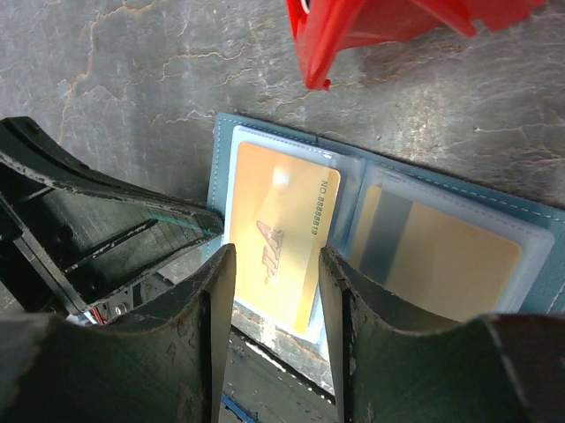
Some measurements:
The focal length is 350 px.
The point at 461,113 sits 11.7 cm from the camera.
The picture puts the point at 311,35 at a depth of 8.2 cm.
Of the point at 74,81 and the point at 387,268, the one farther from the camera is the point at 74,81.
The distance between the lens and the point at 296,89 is 15.6 cm.
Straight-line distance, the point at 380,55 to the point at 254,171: 7.3 cm.
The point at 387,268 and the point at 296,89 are 8.8 cm apart.
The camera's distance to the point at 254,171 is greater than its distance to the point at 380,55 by 3.6 cm.
